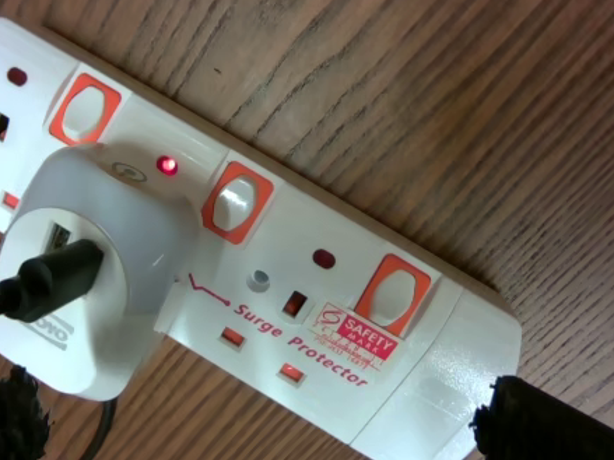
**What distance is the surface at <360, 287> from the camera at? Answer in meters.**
0.136 meters

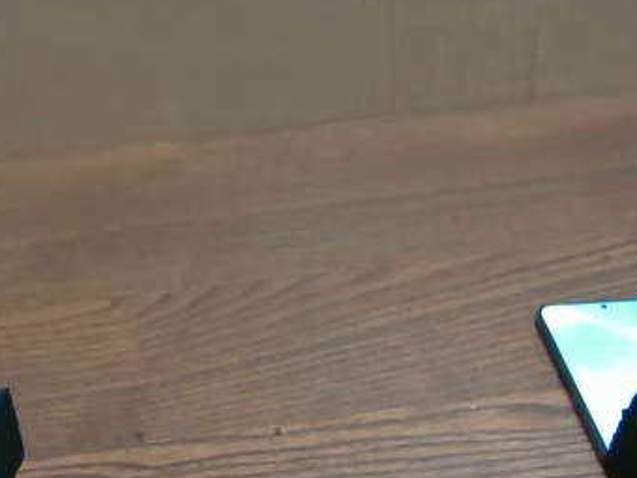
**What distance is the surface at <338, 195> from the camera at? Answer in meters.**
0.489 meters

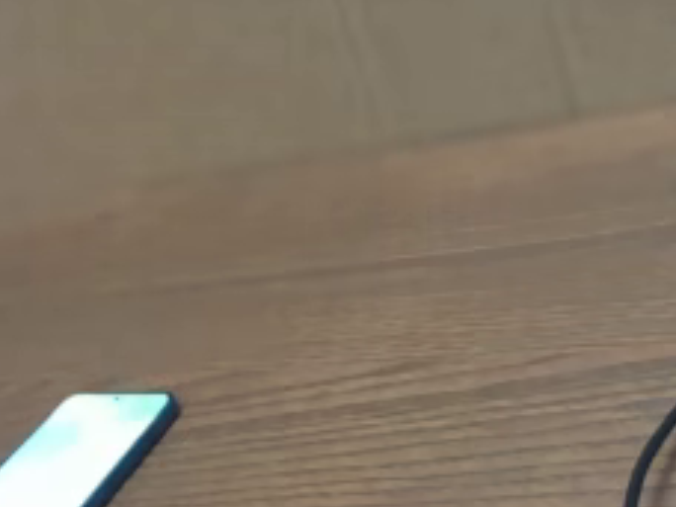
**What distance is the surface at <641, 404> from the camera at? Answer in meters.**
0.374 meters

